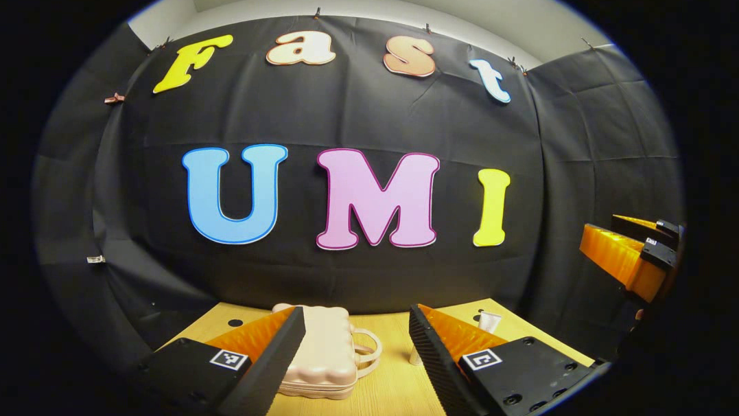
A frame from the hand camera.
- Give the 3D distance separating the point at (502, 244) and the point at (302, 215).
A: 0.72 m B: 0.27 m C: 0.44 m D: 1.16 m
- A
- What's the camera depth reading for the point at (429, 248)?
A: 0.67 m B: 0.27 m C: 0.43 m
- A
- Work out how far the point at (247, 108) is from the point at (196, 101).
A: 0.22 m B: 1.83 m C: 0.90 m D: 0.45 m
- A
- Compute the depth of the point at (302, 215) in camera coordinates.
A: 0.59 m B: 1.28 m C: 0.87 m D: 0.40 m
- A
